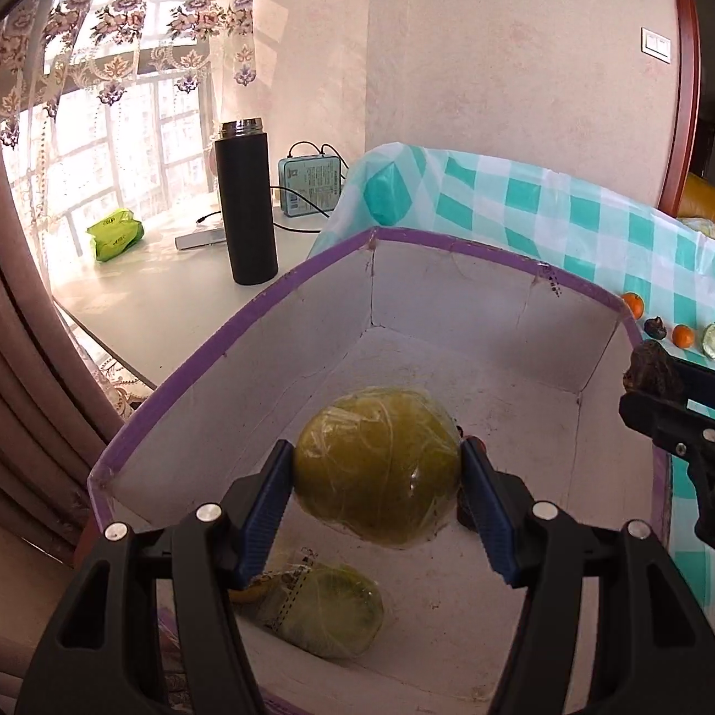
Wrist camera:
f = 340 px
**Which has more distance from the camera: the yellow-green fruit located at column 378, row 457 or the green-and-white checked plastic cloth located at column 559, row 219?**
green-and-white checked plastic cloth

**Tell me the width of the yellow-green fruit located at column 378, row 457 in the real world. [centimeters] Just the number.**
5.5

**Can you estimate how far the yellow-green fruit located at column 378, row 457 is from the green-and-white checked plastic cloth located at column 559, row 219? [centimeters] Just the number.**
54.2

